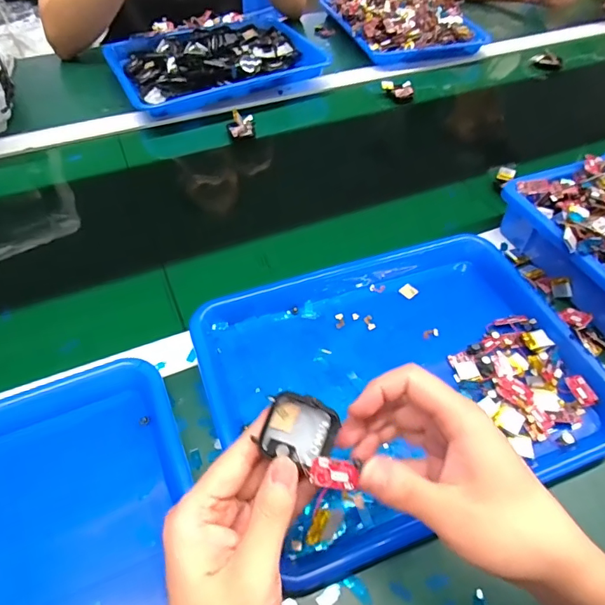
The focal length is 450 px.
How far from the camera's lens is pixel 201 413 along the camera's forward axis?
1.288 ft

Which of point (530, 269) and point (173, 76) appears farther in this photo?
point (173, 76)

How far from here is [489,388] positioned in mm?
399

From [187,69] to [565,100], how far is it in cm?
133.8

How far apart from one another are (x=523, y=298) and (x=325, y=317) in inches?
7.82

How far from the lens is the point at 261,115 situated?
2.553 ft

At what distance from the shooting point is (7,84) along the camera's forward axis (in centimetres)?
62.8

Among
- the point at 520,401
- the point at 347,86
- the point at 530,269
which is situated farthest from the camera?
the point at 347,86

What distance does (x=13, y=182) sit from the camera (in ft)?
2.251

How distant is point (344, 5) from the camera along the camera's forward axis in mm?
847

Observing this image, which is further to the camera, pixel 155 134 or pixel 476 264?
pixel 155 134

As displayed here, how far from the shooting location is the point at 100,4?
76.0 cm

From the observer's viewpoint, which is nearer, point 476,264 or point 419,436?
point 419,436

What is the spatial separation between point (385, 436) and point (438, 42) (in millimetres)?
754

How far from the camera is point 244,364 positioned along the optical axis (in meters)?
0.409

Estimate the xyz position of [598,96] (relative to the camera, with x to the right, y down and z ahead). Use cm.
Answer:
(88.0, -61.1, 134.6)

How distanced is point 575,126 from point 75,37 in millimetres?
1455

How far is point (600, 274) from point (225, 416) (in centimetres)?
36.4

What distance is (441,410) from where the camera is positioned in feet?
0.826

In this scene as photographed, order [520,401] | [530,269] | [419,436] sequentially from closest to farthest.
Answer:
[419,436]
[520,401]
[530,269]

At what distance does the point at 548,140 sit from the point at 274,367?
1607 mm

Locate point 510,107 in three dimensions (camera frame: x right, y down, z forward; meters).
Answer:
(0.773, -0.726, 1.682)

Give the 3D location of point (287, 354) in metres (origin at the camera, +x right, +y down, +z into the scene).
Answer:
(-0.014, 0.049, 0.421)
